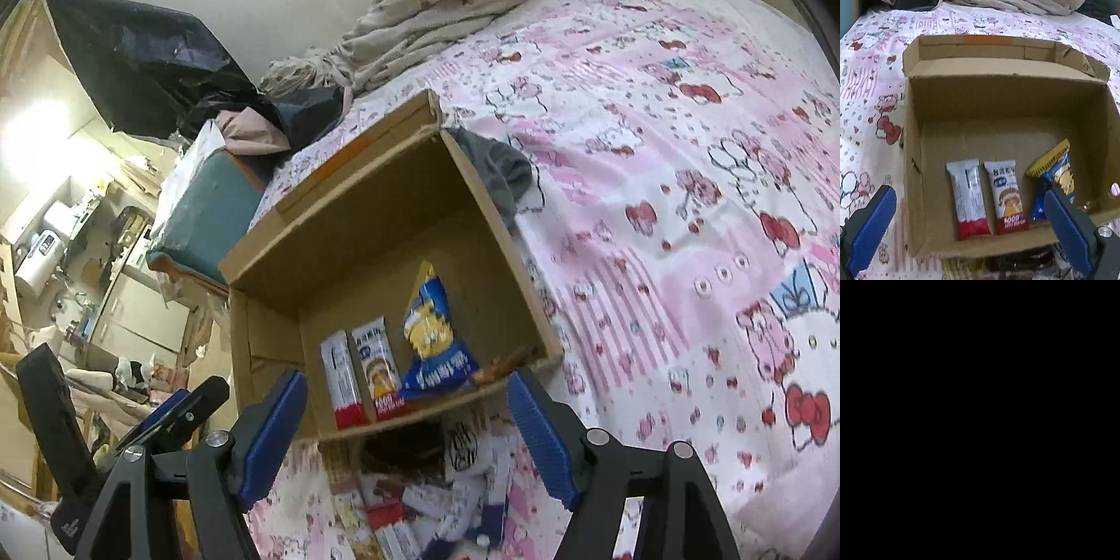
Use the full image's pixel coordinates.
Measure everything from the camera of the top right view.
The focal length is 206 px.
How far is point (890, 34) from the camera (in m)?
0.527
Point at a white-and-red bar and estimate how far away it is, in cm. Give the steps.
Position in the image: (970, 203)
Opposite edges: (954, 201), (982, 196)
Size in pixels = √((982 - 954)² + (201 - 196)²) = 28 px
True size ≈ 3.6 cm
Depth = focal length × true size / size in pixels = 206 × 3.6 / 28 = 26.5 cm
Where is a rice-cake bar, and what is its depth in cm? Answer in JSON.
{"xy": [1007, 198], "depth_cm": 25.4}
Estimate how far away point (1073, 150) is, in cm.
30.9
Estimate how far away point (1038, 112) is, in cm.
31.1
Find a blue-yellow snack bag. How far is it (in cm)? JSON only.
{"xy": [1057, 176], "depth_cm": 24.2}
